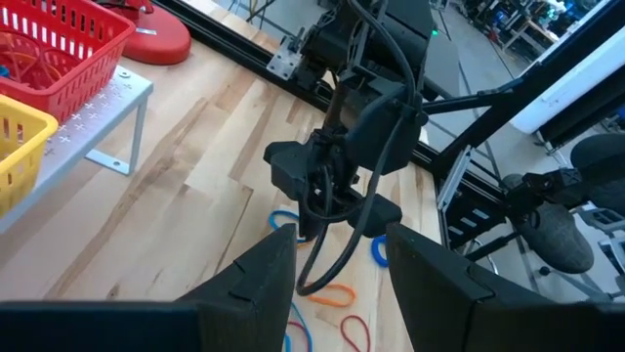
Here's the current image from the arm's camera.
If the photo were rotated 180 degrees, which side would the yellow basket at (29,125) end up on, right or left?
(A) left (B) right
(B)
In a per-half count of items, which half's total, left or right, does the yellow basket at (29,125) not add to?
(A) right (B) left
(A)
